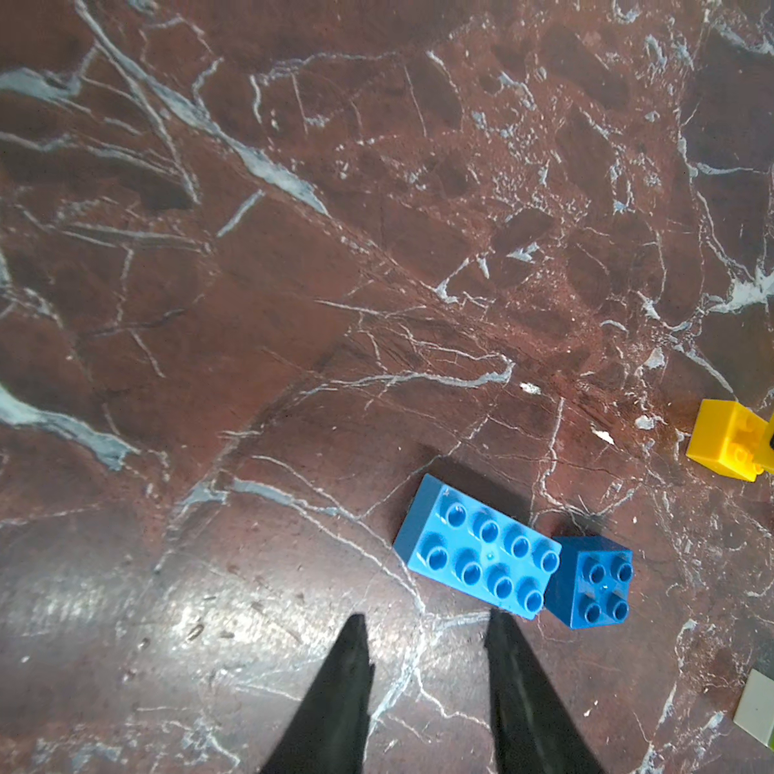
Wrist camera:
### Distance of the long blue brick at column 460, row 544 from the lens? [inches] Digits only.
6.5

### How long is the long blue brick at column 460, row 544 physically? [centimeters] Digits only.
6.6

